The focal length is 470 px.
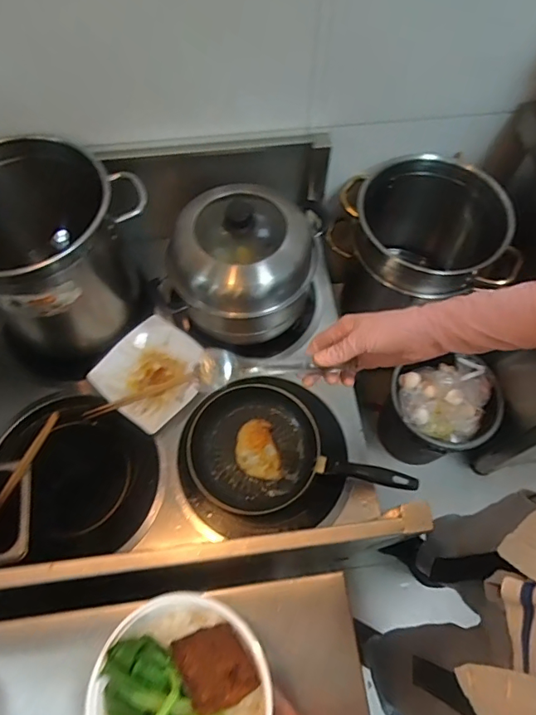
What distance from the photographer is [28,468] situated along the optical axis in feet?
2.693

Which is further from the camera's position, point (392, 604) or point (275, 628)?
point (392, 604)

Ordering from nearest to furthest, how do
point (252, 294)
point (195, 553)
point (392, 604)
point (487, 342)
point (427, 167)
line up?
point (487, 342) → point (195, 553) → point (252, 294) → point (427, 167) → point (392, 604)

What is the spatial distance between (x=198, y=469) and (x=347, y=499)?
286 millimetres

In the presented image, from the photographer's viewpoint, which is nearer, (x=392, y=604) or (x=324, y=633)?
(x=324, y=633)

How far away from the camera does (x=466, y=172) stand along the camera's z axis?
1033 mm

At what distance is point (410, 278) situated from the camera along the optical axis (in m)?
0.959

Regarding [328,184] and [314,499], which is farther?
[328,184]

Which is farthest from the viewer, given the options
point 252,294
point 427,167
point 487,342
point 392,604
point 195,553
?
point 392,604

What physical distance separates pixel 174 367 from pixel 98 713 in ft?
2.091

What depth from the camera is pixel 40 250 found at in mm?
990

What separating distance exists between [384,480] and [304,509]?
16.0 cm

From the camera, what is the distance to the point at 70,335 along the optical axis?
100.3 cm

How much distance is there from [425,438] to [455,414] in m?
0.118

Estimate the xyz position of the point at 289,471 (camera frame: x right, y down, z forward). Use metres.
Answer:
(0.040, 0.215, 0.894)

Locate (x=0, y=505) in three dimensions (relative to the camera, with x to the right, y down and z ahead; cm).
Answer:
(-45.3, 25.1, 80.2)

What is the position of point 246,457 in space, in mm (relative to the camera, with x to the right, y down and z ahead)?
(-42, 191, 904)

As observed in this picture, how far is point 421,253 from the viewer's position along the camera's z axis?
128.2 centimetres

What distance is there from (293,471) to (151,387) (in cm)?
33.2

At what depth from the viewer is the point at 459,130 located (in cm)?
97.9

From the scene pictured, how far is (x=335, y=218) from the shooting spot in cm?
116.9

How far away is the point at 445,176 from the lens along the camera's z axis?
1.050m

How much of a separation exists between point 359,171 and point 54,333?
0.749 m
